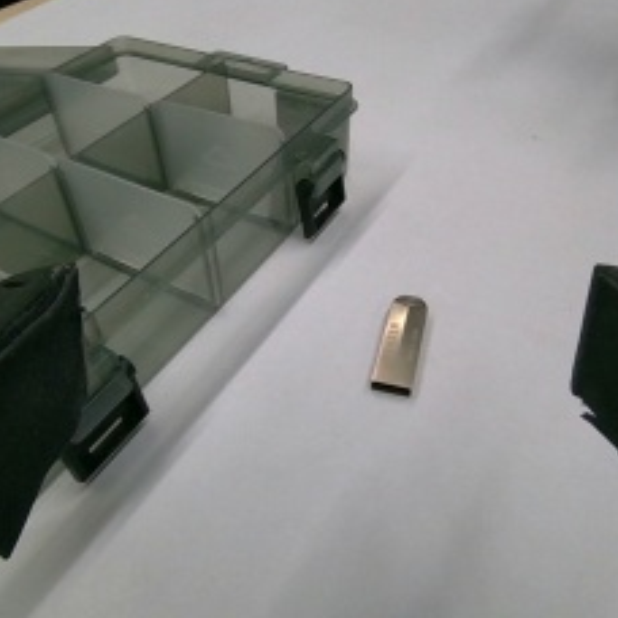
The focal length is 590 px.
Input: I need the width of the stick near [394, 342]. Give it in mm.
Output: 13 millimetres
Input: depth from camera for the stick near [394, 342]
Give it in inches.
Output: 7.3 inches
